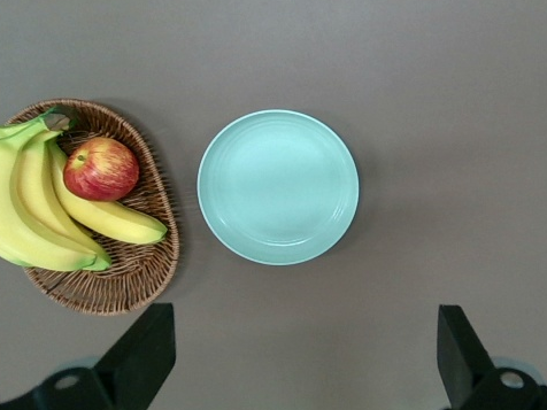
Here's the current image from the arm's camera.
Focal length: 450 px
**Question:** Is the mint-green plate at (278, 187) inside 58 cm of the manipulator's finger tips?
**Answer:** yep

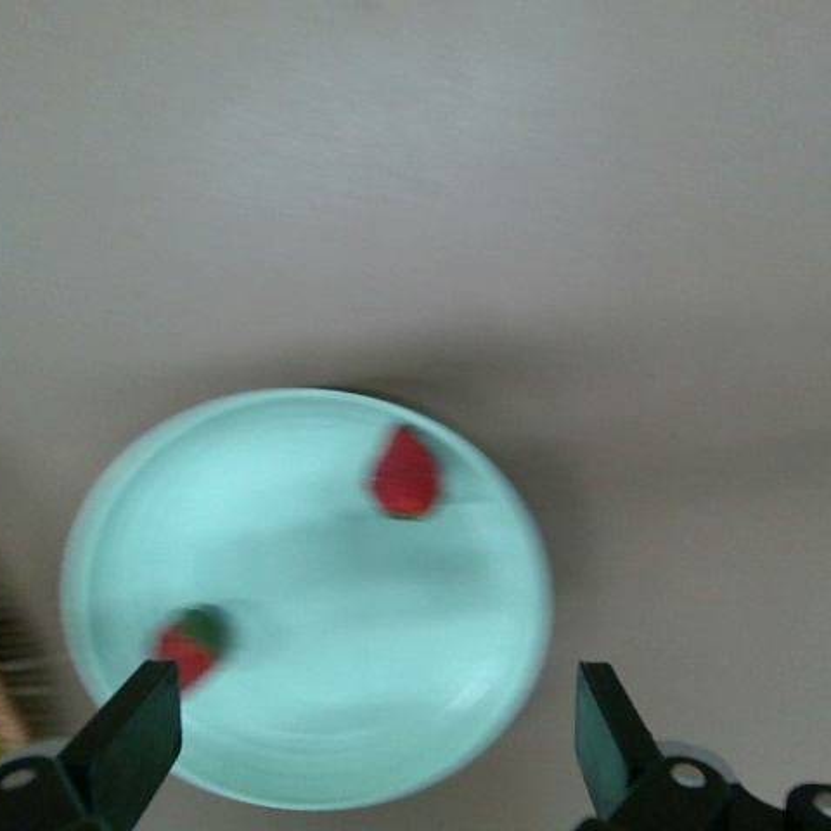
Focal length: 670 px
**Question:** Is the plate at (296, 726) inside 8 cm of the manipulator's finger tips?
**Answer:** nope

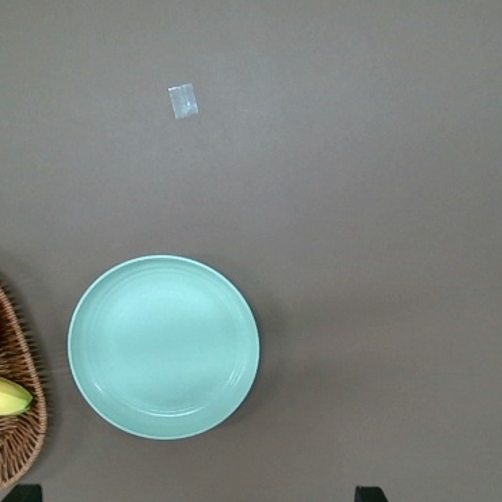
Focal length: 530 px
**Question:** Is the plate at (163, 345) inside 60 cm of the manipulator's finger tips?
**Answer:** yep

